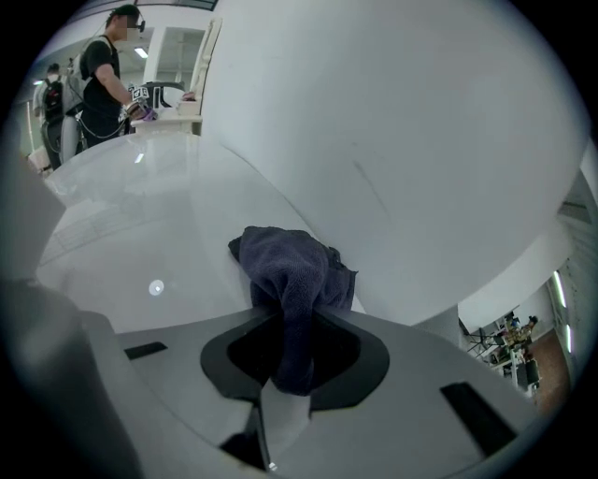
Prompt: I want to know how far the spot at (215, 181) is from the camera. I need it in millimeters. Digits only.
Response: 205

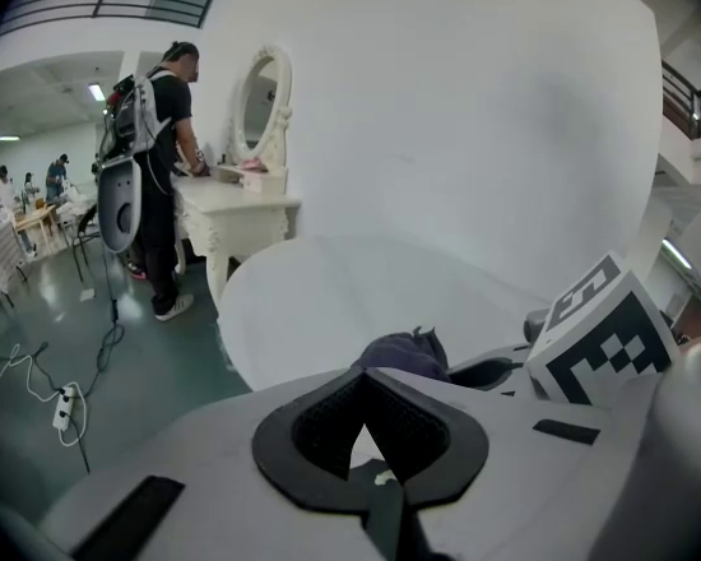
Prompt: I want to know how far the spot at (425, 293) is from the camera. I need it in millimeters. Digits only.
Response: 366

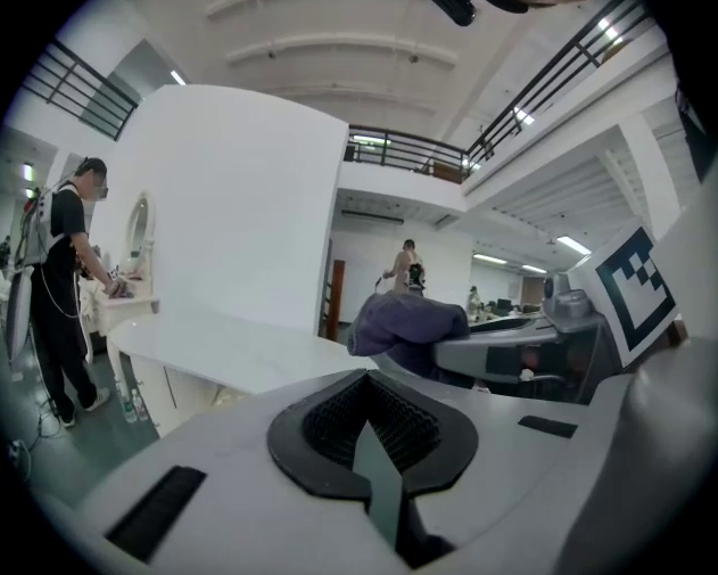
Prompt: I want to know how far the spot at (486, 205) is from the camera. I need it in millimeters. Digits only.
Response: 1961

